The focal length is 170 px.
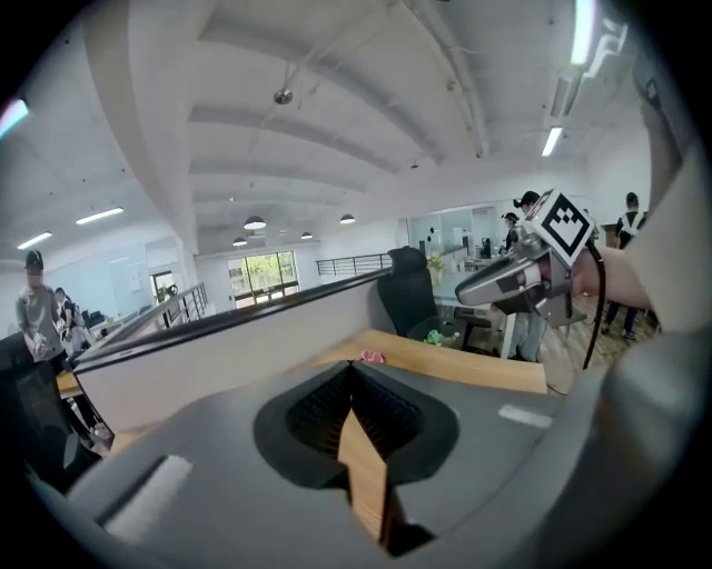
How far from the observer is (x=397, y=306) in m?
0.944

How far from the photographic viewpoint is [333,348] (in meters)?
0.743

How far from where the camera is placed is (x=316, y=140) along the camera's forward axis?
2.881 m

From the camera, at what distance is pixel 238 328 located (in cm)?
49.1

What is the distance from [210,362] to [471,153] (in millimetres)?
6299

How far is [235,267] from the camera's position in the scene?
210.68 inches

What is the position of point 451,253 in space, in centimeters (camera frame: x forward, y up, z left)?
(238.3, 43.6, -155.1)

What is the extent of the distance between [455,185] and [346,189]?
11.769 feet

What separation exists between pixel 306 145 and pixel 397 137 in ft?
6.995

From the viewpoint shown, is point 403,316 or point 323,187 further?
point 323,187

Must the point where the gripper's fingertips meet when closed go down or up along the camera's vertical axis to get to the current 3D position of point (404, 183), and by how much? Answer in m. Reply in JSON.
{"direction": "up", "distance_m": 3.328}

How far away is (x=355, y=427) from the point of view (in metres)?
0.340

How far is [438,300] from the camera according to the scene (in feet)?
4.063

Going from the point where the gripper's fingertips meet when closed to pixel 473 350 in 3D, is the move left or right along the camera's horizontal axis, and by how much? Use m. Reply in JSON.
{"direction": "right", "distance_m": 0.831}

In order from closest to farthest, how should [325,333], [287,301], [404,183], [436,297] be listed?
[287,301], [325,333], [436,297], [404,183]

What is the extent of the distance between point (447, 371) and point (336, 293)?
22.10 inches

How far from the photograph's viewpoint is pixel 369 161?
4.055m

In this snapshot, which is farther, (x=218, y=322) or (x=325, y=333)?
(x=325, y=333)

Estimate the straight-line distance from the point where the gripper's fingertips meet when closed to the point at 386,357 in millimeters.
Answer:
583

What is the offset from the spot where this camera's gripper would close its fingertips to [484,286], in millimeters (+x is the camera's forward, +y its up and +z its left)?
(60, 48, -151)

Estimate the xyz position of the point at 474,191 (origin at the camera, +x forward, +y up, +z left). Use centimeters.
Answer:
(385.3, 260.2, -352.8)

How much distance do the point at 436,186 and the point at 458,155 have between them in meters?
1.167

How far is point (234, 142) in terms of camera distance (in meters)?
2.304

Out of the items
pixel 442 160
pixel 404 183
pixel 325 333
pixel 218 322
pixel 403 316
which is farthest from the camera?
pixel 404 183

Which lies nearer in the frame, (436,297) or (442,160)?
(436,297)

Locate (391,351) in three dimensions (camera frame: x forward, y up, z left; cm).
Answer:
(65.6, -29.2, -16.2)

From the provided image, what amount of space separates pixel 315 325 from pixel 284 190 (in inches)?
217.30
